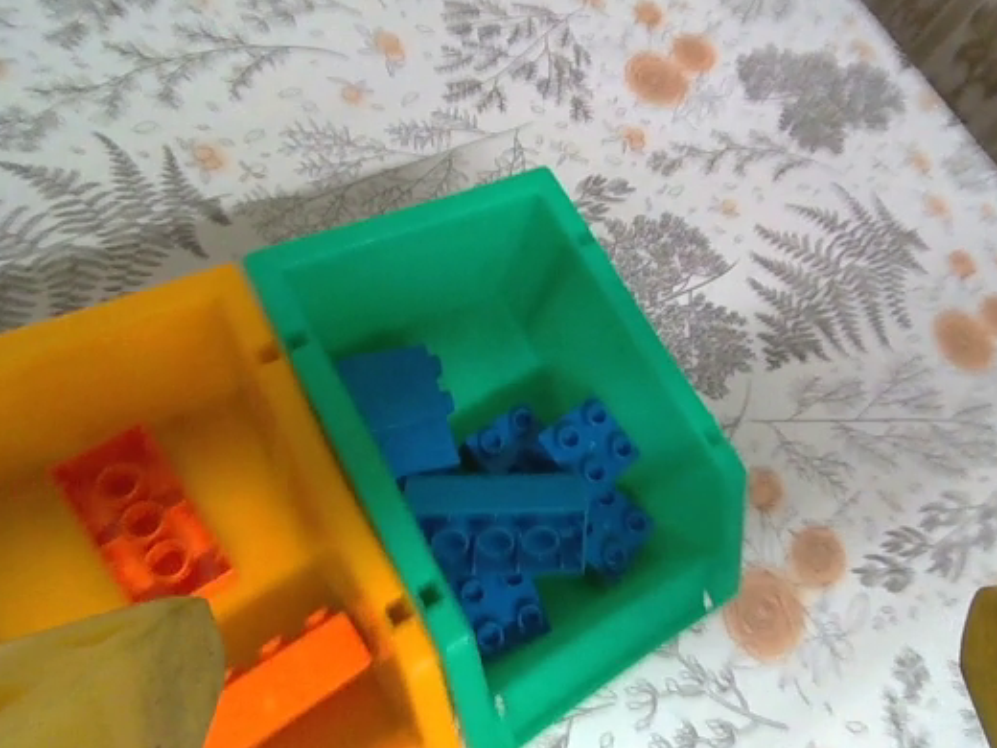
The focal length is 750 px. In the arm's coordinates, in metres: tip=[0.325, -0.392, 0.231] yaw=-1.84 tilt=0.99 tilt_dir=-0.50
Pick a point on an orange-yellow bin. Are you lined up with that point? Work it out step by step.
Orange-yellow bin: at (71, 353)
Spot straight below the gripper: (429, 700)
Error right in the picture ≈ -0.113 m
Error up in the picture ≈ 0.090 m
Picture right, in the arm's axes = (cos(yaw), sin(yaw)) = (cos(-1.84), sin(-1.84)) = (-0.266, -0.964)
Picture up, in the arm's axes = (-sin(yaw), cos(yaw)) = (0.964, -0.266)
Move = error right * picture right + error up * picture up = -0.113 * (-0.266, -0.964) + 0.090 * (0.964, -0.266) = (0.117, 0.085) m
Target = tip + move = (0.325, -0.392) + (0.117, 0.085) = (0.442, -0.307) m
Length of the move = sqrt(0.117^2 + 0.085^2) = 0.145 m
Lined up (within 0.02 m)? 0.145 >= 0.02, so no
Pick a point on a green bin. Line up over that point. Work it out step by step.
Green bin: at (514, 238)
Spot straight below the gripper: (429, 700)
Error right in the picture ≈ 0.022 m
Error up in the picture ≈ 0.174 m
Picture right, in the arm's axes = (cos(yaw), sin(yaw)) = (cos(-1.84), sin(-1.84)) = (-0.266, -0.964)
Picture up, in the arm's axes = (-sin(yaw), cos(yaw)) = (0.964, -0.266)
Move = error right * picture right + error up * picture up = 0.022 * (-0.266, -0.964) + 0.174 * (0.964, -0.266) = (0.162, -0.067) m
Target = tip + move = (0.325, -0.392) + (0.162, -0.067) = (0.487, -0.459) m
Length of the move = sqrt(0.162^2 + (-0.067)^2) = 0.175 m
Lined up to begin with (within 0.02 m)? 0.175 >= 0.02, so no
